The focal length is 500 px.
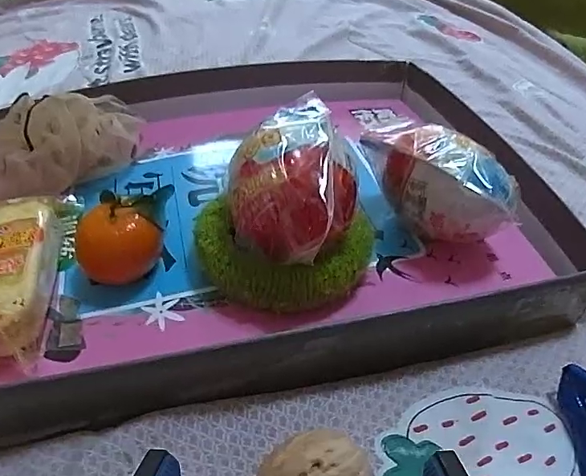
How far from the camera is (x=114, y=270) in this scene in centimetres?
19.3

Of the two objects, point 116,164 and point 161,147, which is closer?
point 116,164

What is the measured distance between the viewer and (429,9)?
1.887 ft

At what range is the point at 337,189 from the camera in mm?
179

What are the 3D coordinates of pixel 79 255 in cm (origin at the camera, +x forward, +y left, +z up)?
(19.2, 8.8, -0.5)

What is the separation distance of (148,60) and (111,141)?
19.3 cm

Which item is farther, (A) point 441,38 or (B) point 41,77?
(A) point 441,38

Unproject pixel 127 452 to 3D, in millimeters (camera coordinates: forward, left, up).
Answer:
(144, 55, -68)

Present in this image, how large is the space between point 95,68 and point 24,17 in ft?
0.984

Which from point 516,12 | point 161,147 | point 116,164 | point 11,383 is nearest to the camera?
point 11,383

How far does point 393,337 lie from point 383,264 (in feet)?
0.192

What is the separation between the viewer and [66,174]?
9.28 inches

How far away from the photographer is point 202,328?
0.619 ft

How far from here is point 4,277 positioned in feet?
0.570

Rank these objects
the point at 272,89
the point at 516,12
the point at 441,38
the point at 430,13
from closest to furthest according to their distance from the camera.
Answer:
the point at 272,89, the point at 441,38, the point at 430,13, the point at 516,12

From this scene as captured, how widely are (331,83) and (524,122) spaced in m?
0.151

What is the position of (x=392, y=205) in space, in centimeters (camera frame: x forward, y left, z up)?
(22.7, -4.6, 1.6)

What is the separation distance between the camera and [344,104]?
339 mm

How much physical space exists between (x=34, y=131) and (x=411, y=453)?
0.236 m

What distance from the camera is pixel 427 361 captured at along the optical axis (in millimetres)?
180

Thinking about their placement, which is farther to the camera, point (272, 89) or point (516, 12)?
point (516, 12)

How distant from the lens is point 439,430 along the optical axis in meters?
0.155

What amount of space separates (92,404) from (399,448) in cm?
10.3
